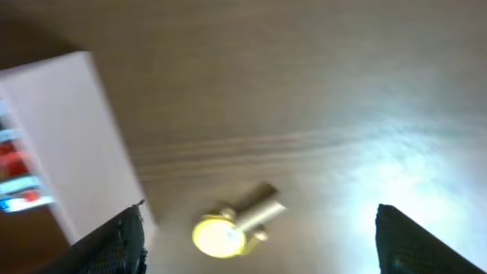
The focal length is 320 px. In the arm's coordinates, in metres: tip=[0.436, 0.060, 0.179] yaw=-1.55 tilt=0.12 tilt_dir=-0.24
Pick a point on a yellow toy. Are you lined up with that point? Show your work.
Yellow toy: pixel (226, 232)
Spot straight below the gripper: (245, 82)
Gap right in the image ~ -0.019 m
Gap up in the image ~ -0.151 m
Image right, in the arm's axes = (cos(yaw), sin(yaw)) = (cos(-1.55), sin(-1.55)) = (0.021, -1.000)
Image up, in the arm's axes = (-sin(yaw), cos(yaw)) = (1.000, 0.021)
Move = gap right * image right + gap up * image up = -0.019 * (0.021, -1.000) + (-0.151) * (1.000, 0.021) = (-0.151, 0.016) m
Target = tip + move = (0.436, 0.060) + (-0.151, 0.016) = (0.285, 0.076) m
Length of the move = sqrt((-0.151)**2 + 0.016**2) = 0.152 m
Lined up (within 0.02 m)? 0.152 >= 0.02, so no
